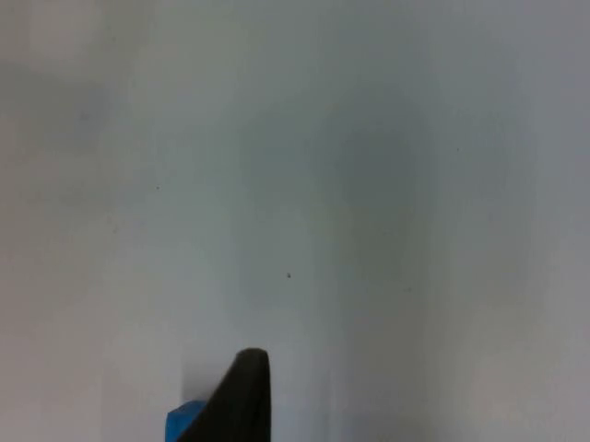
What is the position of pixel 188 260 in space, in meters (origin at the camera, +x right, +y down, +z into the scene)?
(-0.066, 0.015, 0.353)

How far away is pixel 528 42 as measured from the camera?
0.365m

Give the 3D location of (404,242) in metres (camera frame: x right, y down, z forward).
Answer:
(0.068, 0.003, 0.348)

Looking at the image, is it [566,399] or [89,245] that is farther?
[89,245]

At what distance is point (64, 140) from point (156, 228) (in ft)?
0.283

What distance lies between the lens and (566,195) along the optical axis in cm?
34.8

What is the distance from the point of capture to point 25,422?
342 millimetres

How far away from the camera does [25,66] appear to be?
380 mm

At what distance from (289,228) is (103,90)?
0.155 metres

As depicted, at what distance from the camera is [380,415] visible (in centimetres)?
33.2

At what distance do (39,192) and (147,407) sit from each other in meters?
0.154

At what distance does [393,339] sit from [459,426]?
0.062m

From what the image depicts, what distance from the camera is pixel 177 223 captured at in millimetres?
358

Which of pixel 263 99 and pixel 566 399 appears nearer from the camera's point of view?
pixel 566 399

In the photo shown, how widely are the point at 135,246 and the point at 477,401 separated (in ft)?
0.748

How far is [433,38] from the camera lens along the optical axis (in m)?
0.369

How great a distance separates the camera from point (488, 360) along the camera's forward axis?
33.4 cm

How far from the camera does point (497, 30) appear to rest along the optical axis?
0.368 meters

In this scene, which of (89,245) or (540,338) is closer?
(540,338)

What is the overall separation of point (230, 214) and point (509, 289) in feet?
0.581

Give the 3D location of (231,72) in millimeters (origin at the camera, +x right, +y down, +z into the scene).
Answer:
(-41, -109, 372)
